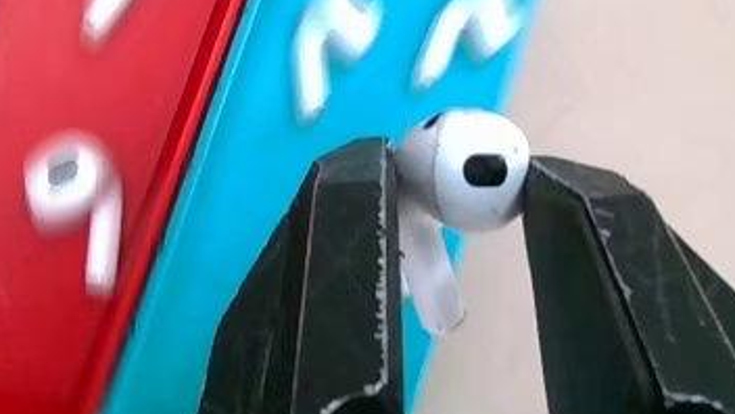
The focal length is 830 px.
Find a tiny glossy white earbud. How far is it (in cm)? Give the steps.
Position in the image: (72, 185)
Opposite edges: (53, 139), (110, 292)
Apparent span = sqrt((110 - 53)**2 + (292 - 139)**2) = 163 px
True span ~ 3.4 cm
Depth = focal length * true span / apparent span = 830 * 3.4 / 163 = 17.3 cm
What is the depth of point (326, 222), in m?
0.08
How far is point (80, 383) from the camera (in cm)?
17.1
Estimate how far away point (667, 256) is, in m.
0.07
